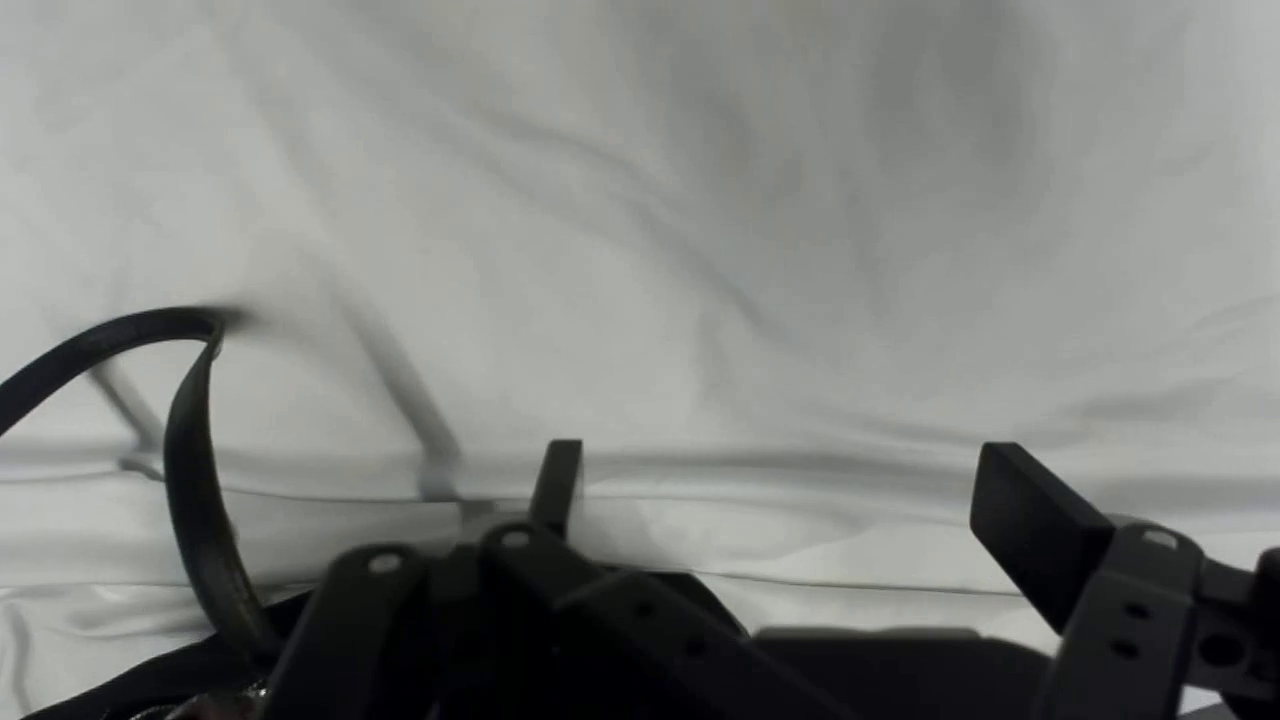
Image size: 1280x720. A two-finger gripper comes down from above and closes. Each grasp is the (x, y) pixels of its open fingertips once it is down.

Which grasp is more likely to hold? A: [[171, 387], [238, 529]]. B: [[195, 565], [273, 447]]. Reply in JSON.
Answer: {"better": "B", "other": "finger_hits_object"}

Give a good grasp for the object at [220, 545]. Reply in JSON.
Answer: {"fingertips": [[148, 503], [277, 421]]}

